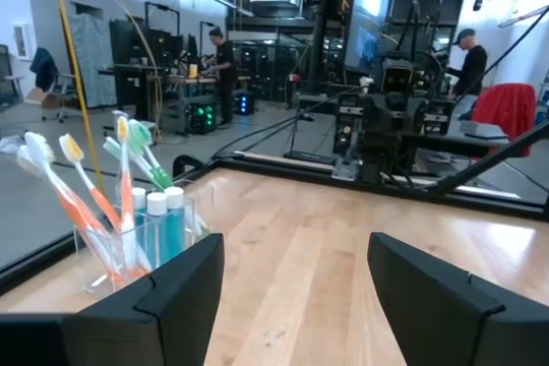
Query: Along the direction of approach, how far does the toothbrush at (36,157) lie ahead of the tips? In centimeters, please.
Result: About 19.8 centimeters.
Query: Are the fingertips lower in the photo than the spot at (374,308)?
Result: No.
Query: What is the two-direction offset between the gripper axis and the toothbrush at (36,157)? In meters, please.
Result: 0.224 meters to the left and 0.023 meters down.
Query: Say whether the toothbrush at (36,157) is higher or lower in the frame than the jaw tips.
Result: Higher.
